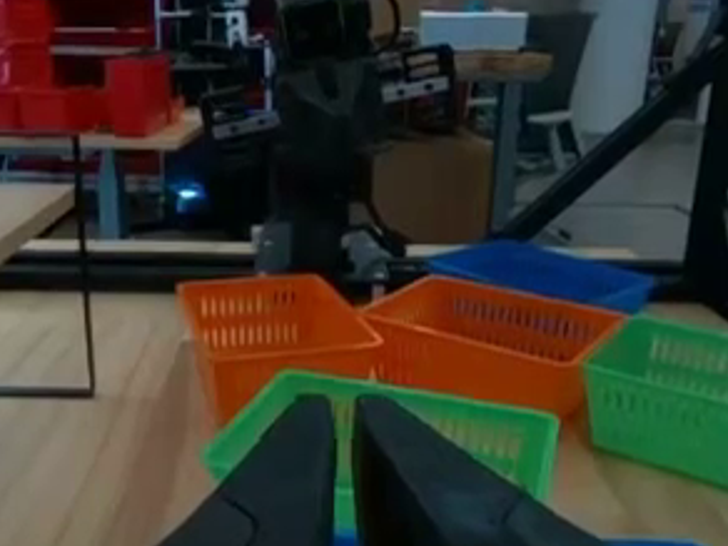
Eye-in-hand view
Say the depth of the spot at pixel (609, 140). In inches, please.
About 30.8 in
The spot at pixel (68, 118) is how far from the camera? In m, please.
About 2.228 m
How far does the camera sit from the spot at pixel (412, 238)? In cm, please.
About 273.5 cm
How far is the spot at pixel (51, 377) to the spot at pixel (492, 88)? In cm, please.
About 246.5 cm
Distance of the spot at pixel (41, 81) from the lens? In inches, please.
About 90.1 in
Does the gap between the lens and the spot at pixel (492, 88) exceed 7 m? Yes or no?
No
